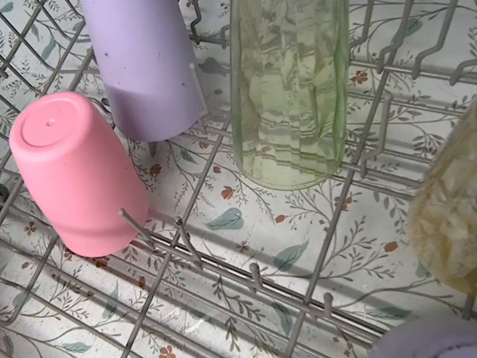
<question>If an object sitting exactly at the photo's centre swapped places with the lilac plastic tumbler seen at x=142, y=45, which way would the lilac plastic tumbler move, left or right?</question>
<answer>right</answer>
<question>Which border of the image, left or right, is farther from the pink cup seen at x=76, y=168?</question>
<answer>right</answer>
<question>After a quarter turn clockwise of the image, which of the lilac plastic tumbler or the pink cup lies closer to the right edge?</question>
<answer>the lilac plastic tumbler</answer>
